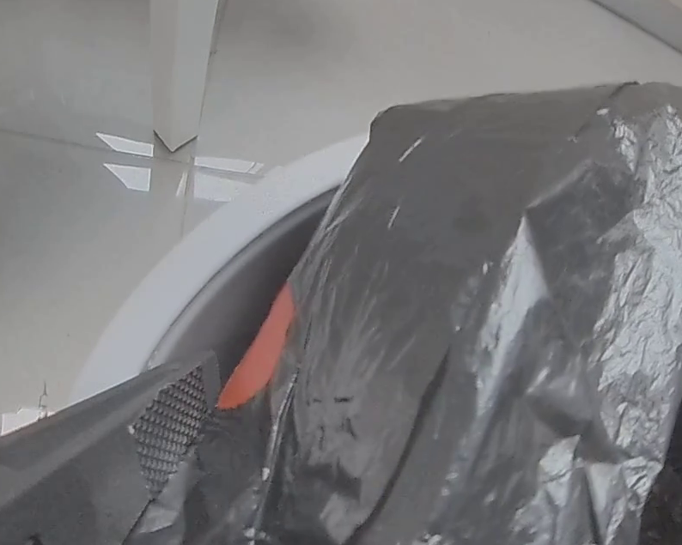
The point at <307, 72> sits 38 cm from the camera.
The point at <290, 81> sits 37 cm from the camera.
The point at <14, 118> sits 28 cm from the camera.
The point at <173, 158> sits 33 cm from the camera.
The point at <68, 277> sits 29 cm from the camera.
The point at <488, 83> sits 47 cm from the camera.
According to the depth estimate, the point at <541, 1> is 55 cm from the camera.
